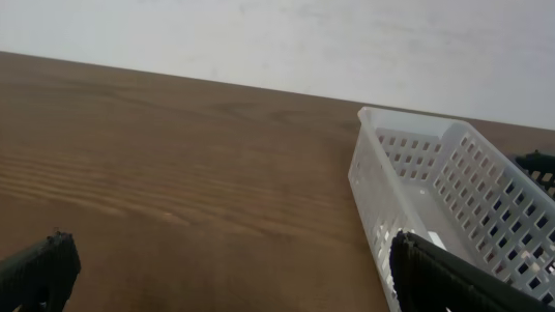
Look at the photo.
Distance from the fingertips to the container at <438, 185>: 0.404m.
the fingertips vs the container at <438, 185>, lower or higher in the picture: Lower.
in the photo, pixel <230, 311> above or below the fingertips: Below.
